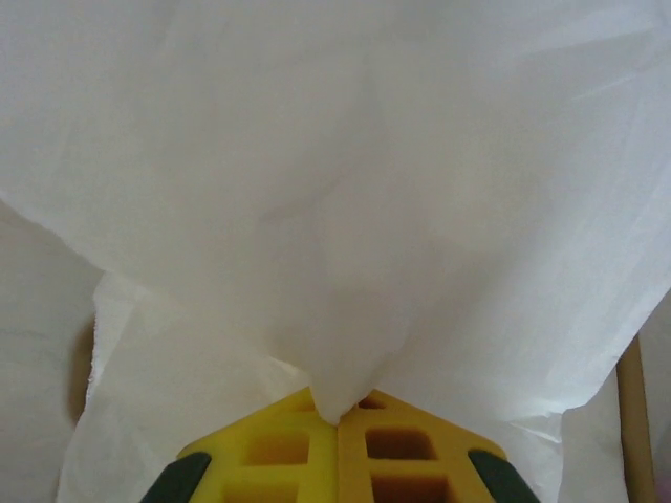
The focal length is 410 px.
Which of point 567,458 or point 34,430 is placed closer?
point 567,458

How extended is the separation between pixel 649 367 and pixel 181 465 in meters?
0.359

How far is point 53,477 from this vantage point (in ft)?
1.370

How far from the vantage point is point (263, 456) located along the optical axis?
0.071 m

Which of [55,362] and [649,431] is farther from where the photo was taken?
[55,362]

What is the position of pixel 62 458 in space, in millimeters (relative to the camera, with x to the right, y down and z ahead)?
(-277, 212, 421)

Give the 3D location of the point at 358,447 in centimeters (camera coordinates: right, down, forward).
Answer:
(0.4, 3.0, 6.4)

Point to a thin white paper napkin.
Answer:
(336, 210)

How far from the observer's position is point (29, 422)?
0.445 metres

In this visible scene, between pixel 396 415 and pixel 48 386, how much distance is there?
20.15 inches

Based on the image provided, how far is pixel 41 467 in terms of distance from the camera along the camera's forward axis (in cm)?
42.5

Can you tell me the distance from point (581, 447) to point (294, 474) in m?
0.285

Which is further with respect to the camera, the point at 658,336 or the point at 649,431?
the point at 658,336

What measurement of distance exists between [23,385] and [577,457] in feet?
1.788

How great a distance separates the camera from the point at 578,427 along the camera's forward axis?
0.888 feet

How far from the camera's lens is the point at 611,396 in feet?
0.871

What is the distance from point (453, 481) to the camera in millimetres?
56

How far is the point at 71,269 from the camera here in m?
0.491
